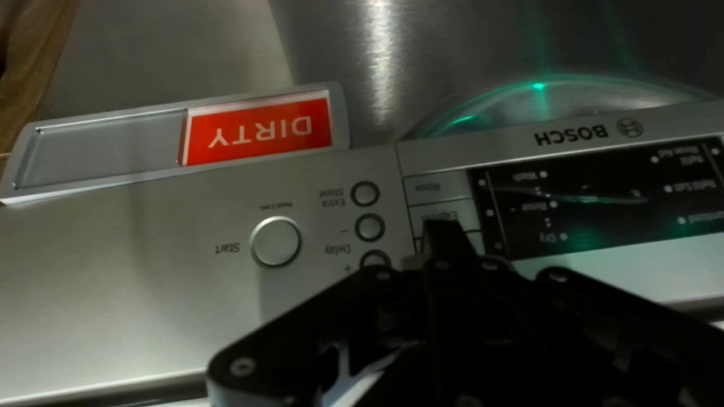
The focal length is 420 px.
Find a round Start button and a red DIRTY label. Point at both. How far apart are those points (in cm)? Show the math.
Round Start button: at (276, 242), depth ≈ 18.1 cm
Red DIRTY label: at (260, 128), depth ≈ 22.1 cm
Difference in the image plane ≈ 6.0 cm
Depth difference = 22.1 - 18.1 = 4.0 cm
Straight-line distance = √(difference in the image plane² + depth difference²) = √(6.0² + 4.0²) = 7.2 cm
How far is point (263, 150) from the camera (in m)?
0.21
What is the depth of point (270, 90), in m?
0.24
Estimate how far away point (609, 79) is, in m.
0.24
